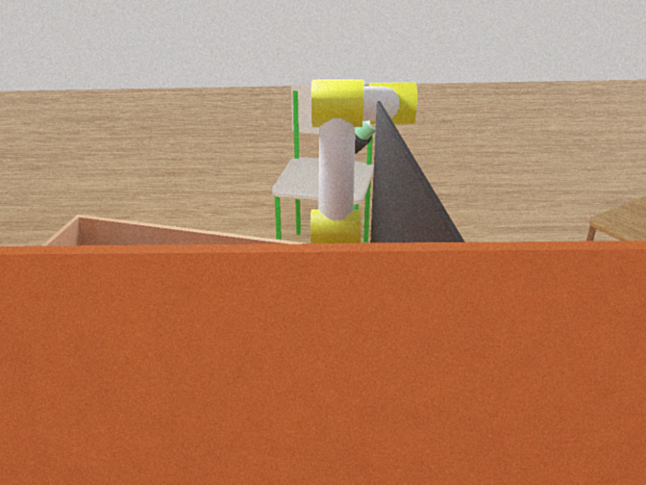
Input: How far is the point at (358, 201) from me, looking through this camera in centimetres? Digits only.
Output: 296
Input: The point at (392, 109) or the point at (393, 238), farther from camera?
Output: point at (392, 109)
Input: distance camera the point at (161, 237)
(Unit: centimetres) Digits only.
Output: 150
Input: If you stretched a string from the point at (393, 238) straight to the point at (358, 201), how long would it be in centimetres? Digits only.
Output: 172
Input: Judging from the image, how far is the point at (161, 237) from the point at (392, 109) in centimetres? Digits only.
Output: 64
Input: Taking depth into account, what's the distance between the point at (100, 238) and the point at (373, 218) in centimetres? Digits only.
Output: 67
